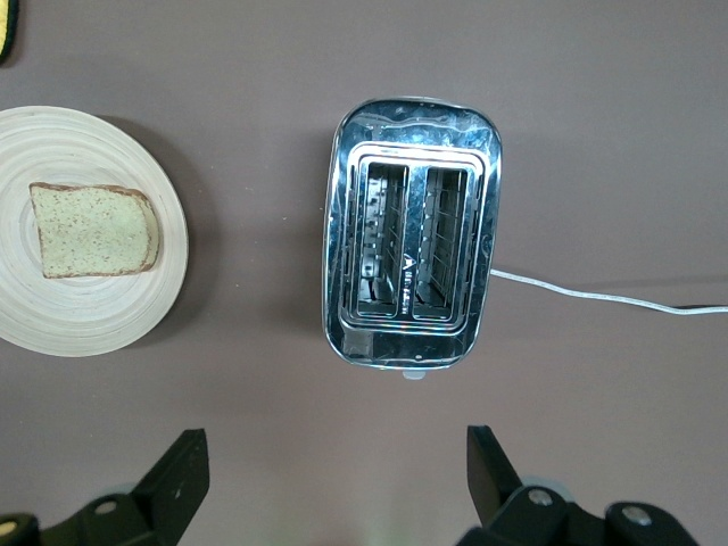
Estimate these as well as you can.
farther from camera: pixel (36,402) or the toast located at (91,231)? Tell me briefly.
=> Pixel (36,402), I'd say.
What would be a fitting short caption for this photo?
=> Toaster and bread from above
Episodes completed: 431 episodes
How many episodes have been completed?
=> 431 episodes
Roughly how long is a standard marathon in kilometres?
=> A standard marathon is about 42.2 kilometres long.
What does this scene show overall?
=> A shiny two-slot toaster with a white cord sits on a plain grey-brown surface, next to a round pale plate holding sliced bread. Black gripper parts reach in from the bottom of the view.
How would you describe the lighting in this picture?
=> The lighting is soft and fairly even, with gentle shadows and some reflections on the shiny metal.
